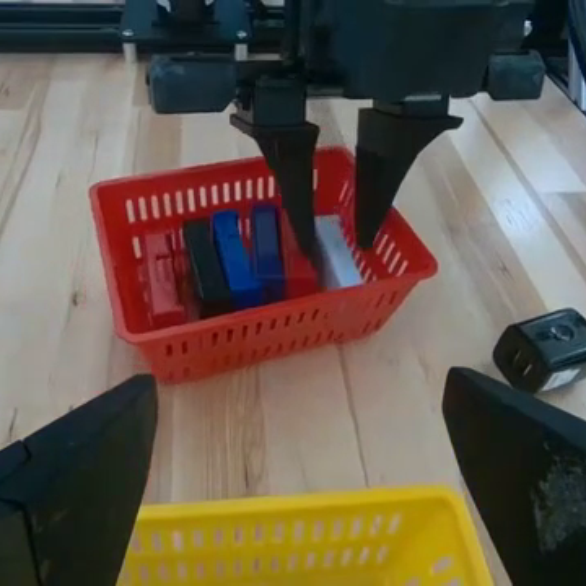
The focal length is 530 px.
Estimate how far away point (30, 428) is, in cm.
24.9
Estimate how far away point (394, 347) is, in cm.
29.1
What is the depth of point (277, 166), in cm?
23.9
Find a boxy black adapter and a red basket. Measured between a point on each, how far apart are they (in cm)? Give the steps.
Boxy black adapter: at (551, 350), depth ≈ 25.4 cm
Red basket: at (145, 204), depth ≈ 29.4 cm
Gap in the image plane ≈ 21.9 cm
Depth gap = 29.4 − 25.4 = 4.0 cm
Total distance = √(gap in the image plane² + depth gap²) = √(21.9² + 4.0²) = 22.3 cm
